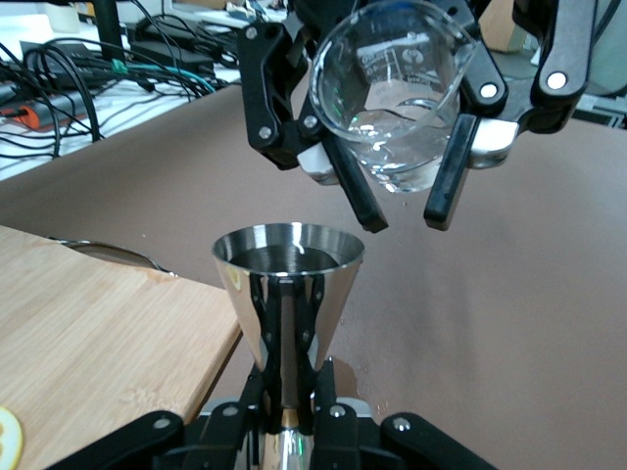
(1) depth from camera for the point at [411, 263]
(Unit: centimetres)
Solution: Approximately 36.4 cm.
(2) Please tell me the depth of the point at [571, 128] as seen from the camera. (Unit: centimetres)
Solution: Roughly 94.6 cm.
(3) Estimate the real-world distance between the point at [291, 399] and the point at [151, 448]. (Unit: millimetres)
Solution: roughly 41 mm
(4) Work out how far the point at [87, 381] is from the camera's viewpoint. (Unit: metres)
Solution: About 0.200 m.
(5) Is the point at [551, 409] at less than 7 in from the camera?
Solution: no
